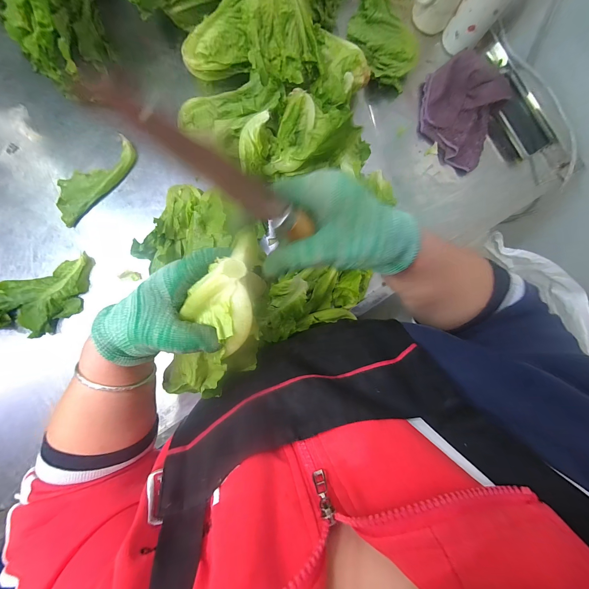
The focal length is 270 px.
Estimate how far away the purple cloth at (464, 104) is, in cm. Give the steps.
Edge pixels: (488, 61), (440, 162)
Real span ~ 20.3 cm
Span in pixels = sqrt((488 - 440)**2 + (162 - 61)**2) = 112 px
Depth = focal length * real span / span in pixels = 270 * 20.3 / 112 = 48.9 cm
